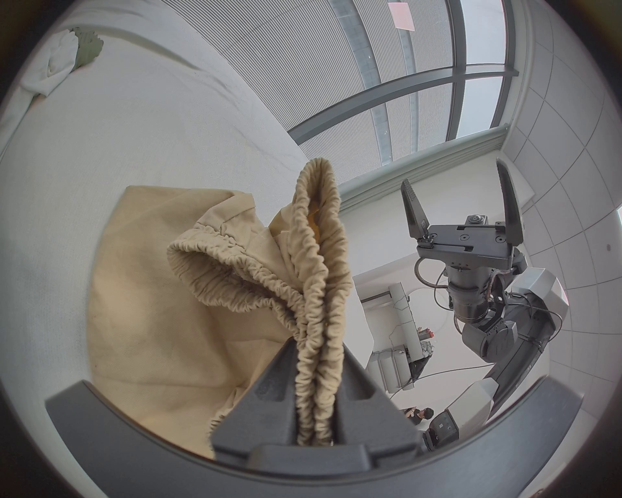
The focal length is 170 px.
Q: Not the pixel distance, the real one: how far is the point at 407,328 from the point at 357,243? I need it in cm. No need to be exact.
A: 123 cm
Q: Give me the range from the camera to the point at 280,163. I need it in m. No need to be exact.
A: 0.60 m
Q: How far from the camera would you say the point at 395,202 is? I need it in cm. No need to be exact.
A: 181 cm
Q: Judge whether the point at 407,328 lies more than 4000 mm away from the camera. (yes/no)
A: No
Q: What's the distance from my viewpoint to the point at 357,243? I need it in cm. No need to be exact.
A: 192 cm
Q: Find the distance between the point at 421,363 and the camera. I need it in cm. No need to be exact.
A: 156 cm
